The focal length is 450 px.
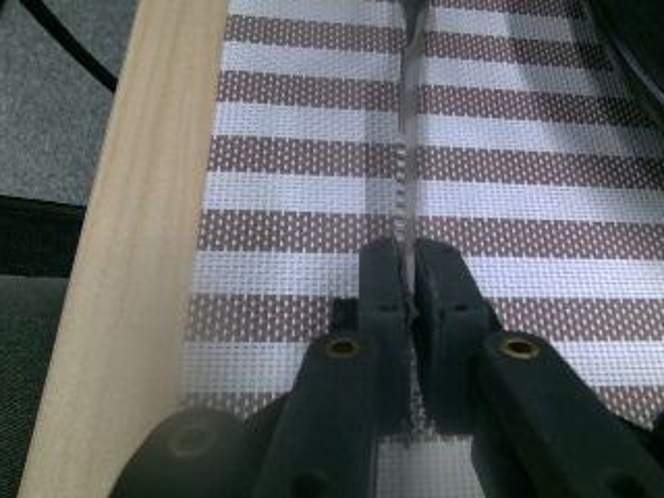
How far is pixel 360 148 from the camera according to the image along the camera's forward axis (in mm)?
127

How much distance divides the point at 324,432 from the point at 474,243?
8.0 cm

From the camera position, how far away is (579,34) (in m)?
0.15

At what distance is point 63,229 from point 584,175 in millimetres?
282

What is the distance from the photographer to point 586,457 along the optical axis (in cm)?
4.6

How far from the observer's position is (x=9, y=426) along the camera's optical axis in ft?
0.55

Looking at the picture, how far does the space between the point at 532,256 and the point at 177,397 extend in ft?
0.31

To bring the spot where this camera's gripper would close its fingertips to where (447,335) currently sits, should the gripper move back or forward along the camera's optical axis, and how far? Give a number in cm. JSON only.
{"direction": "back", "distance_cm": 4.1}

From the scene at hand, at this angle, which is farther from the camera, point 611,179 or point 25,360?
point 25,360

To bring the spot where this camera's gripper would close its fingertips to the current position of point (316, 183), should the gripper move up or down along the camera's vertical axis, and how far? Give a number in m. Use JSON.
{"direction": "up", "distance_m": 0.024}

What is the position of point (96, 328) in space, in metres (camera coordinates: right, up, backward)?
(-0.054, -0.018, -0.107)

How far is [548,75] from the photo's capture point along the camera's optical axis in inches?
5.56

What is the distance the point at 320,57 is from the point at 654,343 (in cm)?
12.4

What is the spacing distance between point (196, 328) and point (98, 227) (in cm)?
3.7

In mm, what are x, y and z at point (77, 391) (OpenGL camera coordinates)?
(-55, -31, -102)

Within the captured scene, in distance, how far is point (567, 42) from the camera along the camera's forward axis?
0.15 meters

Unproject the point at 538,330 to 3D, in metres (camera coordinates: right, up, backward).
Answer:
(0.052, -0.021, -0.110)

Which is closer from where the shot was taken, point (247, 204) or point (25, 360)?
point (247, 204)

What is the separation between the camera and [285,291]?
11.1 centimetres

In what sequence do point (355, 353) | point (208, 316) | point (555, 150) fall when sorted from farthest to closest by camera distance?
1. point (555, 150)
2. point (208, 316)
3. point (355, 353)

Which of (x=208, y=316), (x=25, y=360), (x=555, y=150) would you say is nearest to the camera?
(x=208, y=316)

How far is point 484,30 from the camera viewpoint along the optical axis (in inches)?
5.79

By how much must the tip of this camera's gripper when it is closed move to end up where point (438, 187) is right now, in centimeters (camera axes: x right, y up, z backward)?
(1.2, 2.3, -1.3)

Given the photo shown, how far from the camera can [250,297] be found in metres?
0.11

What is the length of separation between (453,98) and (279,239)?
0.07 m

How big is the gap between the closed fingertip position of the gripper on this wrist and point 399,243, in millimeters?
8
